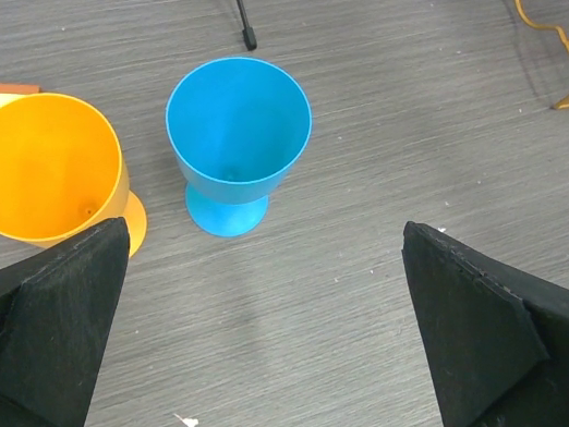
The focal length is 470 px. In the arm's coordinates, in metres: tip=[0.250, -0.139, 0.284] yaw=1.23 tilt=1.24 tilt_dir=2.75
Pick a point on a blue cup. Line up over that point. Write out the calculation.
Blue cup: at (239, 107)
Where the gripper would land: (219, 306)
Gap right in the picture ≈ 0.003 m
Gap up in the picture ≈ 0.127 m
Picture right, in the arm's axes = (cos(yaw), sin(yaw)) = (cos(1.23), sin(1.23)) = (0.334, 0.942)
Picture up, in the arm's axes = (-sin(yaw), cos(yaw)) = (-0.942, 0.334)
Move = gap right × picture right + gap up × picture up = 0.003 × (0.334, 0.942) + 0.127 × (-0.942, 0.334) = (-0.119, 0.045) m
New position = tip + move = (0.250, -0.139) + (-0.119, 0.045) = (0.131, -0.094) m
Distance to move = √((-0.119)² + 0.045²) = 0.127 m
Lined up before the move (within 0.02 m)? 0.127 ≥ 0.02, so no
